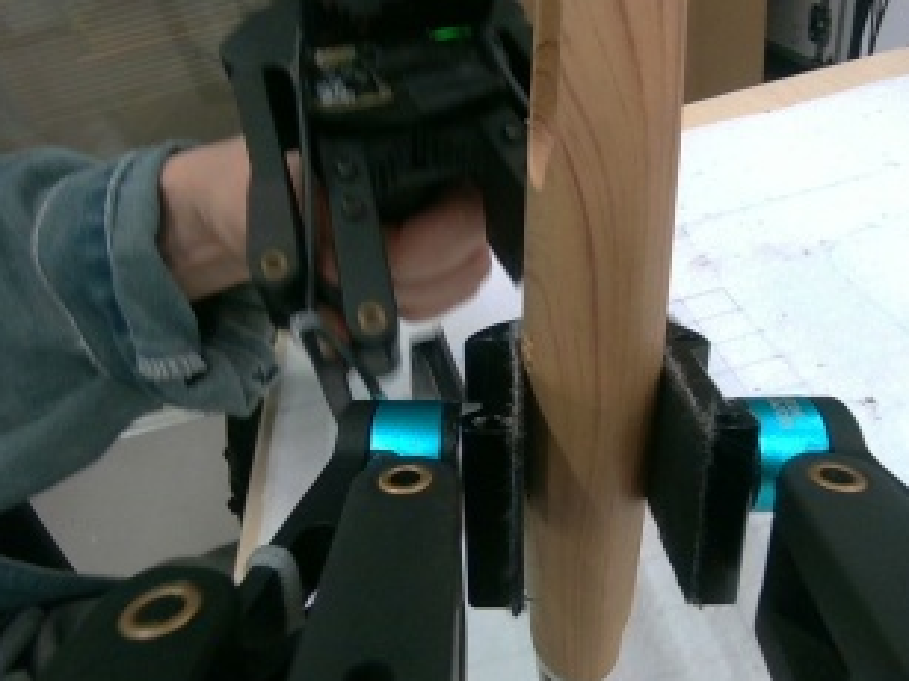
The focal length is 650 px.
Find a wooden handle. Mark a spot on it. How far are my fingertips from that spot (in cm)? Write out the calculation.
Where the fingertips would meet: at (567, 389), depth ≈ 11.2 cm
Wooden handle: at (605, 137), depth ≈ 7.4 cm
Forward = object depth − fingertip depth = 7.4 − 11.2 = -3.8 cm
Right of the fingertips ≈ 0.1 cm
Down from the fingertips ≈ -3.1 cm
Straight-line distance = √(forward² + right² + down²) = √((-3.8)² + 0.1² + (-3.1)²) = 4.9 cm
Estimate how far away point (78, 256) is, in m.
0.268
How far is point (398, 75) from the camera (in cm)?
14.7
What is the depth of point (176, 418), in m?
1.394
